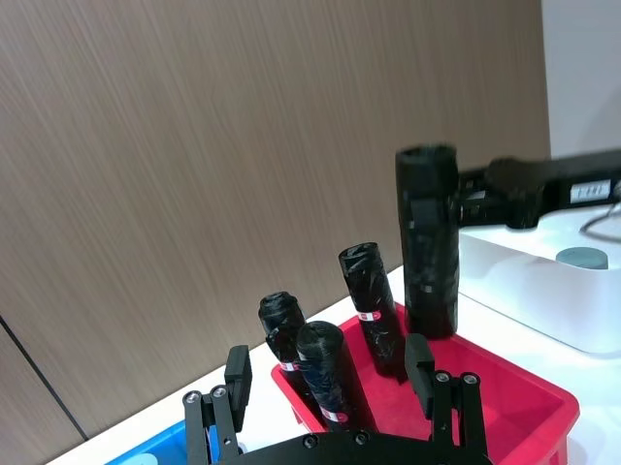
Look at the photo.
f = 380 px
How far is the white box at column 542, row 291 from where the picture was taken? Answer in millimetres. Digits only. 416
Please report the distance between the lens and the black roll at column 324, row 373. Answer in millimetres. Digits only. 293
I'd like the distance from the camera to the spot at pixel column 285, row 54. Answer in millimetres. Digits only. 541
Work out how far the spot at pixel column 450, row 63 is from the camera's viewpoint. Answer in millimetres. Digits only. 673
